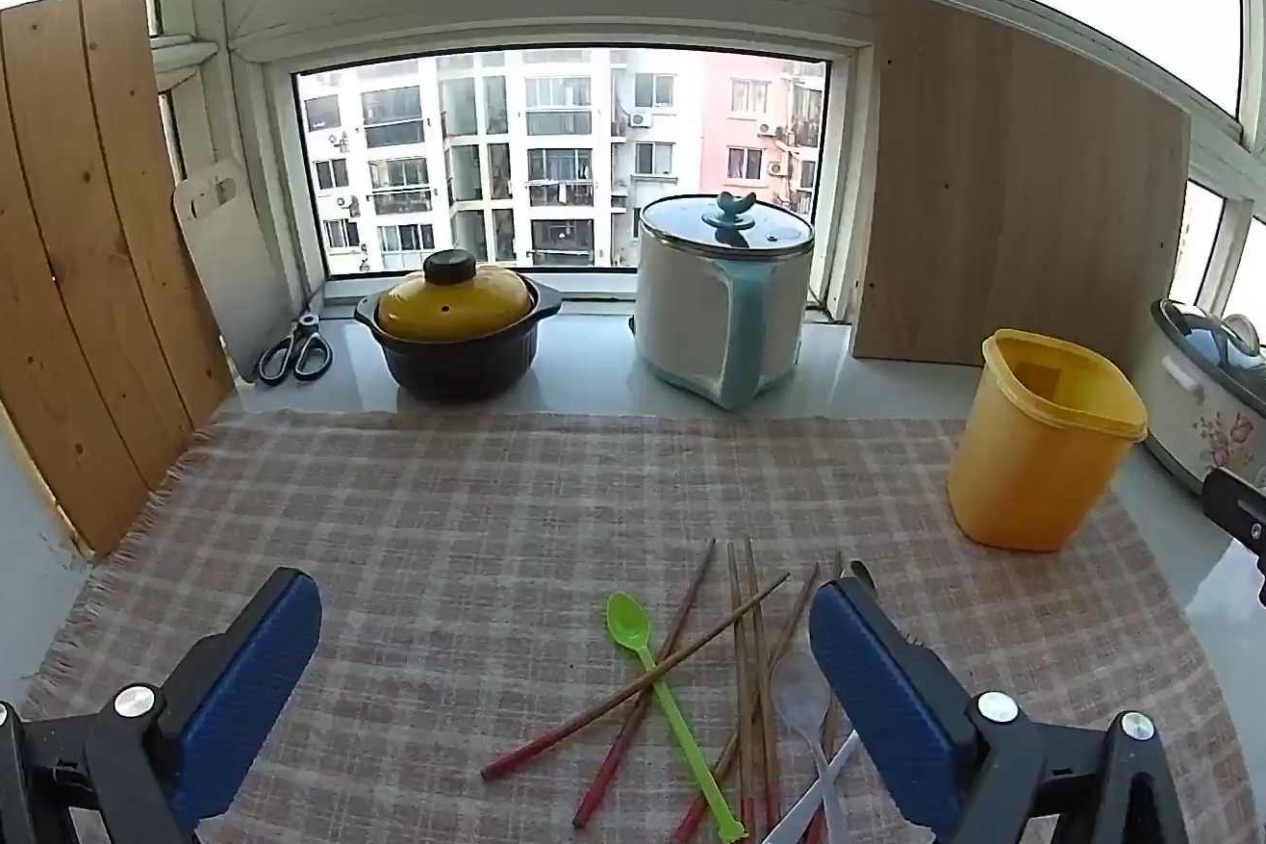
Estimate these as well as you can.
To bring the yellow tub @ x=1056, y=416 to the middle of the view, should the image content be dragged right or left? left
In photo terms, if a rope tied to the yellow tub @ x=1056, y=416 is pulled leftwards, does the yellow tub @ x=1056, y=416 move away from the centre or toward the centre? toward the centre
